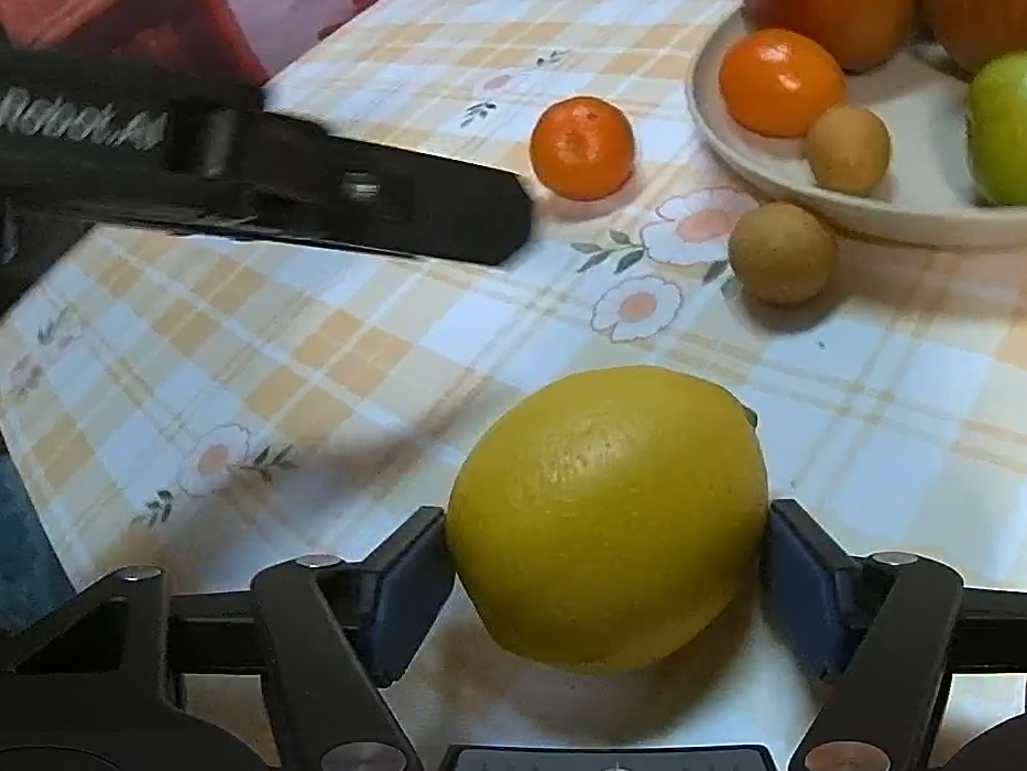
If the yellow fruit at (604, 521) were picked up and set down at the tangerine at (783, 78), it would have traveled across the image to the right.
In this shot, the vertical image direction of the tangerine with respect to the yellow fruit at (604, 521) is up.
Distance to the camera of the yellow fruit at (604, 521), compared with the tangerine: closer.
